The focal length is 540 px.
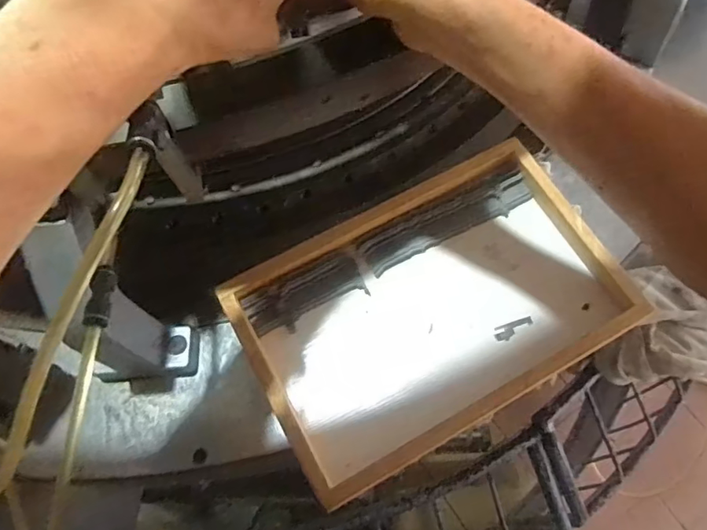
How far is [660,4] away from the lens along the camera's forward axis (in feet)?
1.554

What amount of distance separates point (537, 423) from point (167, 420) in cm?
40.2

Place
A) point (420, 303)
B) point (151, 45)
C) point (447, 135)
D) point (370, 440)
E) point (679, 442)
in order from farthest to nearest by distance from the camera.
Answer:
point (679, 442) → point (447, 135) → point (420, 303) → point (370, 440) → point (151, 45)

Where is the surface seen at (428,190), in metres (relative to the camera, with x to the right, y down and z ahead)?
(0.069, -0.065, 0.480)

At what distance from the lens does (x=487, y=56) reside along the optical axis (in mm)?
276

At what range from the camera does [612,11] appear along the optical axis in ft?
1.972

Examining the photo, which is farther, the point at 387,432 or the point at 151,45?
the point at 387,432

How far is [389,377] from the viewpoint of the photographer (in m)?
0.443

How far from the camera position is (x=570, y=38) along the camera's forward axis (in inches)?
10.15

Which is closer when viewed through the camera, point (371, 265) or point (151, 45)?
point (151, 45)

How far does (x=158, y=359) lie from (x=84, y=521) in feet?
1.205

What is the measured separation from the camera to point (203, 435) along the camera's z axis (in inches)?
17.62

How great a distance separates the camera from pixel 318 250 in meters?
0.477

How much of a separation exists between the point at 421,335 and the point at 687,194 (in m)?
0.250

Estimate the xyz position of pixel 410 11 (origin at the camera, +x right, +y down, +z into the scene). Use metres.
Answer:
(0.031, -0.129, 0.283)

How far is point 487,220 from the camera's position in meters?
0.476

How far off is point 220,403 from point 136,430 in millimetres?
67

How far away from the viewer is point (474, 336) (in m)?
0.443

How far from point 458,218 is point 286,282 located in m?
0.163

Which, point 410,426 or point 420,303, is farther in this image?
point 420,303

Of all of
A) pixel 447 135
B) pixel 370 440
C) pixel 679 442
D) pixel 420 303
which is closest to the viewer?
pixel 370 440

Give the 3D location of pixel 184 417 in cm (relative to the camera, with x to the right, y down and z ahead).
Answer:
(-13.6, 12.5, 44.9)

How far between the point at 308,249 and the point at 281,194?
0.244 feet
